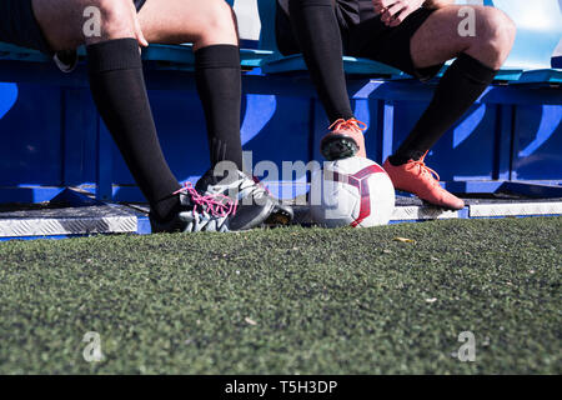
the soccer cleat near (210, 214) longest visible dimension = 0.29 m.
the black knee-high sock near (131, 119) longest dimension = 0.43 m.
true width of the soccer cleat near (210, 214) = 0.09 m.
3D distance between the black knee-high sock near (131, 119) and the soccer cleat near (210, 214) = 0.31 m.
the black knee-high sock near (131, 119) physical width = 0.11 m.
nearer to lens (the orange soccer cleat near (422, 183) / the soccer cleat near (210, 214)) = The soccer cleat.
